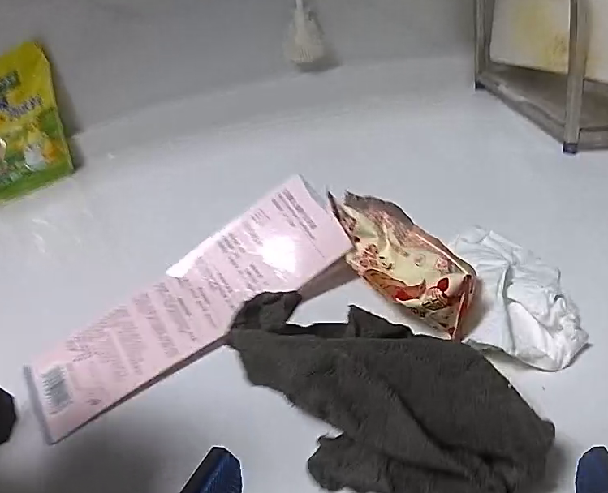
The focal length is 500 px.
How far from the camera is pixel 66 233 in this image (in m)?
0.409

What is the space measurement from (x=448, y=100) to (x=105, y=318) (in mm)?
416

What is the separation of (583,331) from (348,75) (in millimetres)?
429

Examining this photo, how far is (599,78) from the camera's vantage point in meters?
0.316

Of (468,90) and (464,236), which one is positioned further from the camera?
(468,90)

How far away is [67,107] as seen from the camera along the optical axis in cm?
54.1

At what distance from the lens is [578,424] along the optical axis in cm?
16.2

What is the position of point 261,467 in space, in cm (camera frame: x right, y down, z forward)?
(-1.9, 8.3, 17.8)

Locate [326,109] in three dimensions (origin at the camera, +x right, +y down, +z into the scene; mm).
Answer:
(20, -153, 542)

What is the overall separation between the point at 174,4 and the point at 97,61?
0.108m

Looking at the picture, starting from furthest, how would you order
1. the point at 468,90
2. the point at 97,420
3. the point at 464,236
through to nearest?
the point at 468,90 > the point at 464,236 > the point at 97,420

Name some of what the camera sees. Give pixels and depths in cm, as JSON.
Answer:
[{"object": "dark grey rag", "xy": [407, 424], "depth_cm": 13.8}, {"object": "pink flat box", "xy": [187, 310], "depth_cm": 24.9}, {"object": "crumpled white tissue", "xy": [528, 302], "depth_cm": 19.7}]

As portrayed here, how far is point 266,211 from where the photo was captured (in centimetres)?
26.8

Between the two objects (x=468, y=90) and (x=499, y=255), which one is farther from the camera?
(x=468, y=90)

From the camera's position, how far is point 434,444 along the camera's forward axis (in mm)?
135

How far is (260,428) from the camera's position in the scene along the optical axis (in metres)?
0.194

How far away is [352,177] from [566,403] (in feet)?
0.810

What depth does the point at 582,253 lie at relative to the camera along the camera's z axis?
253 mm
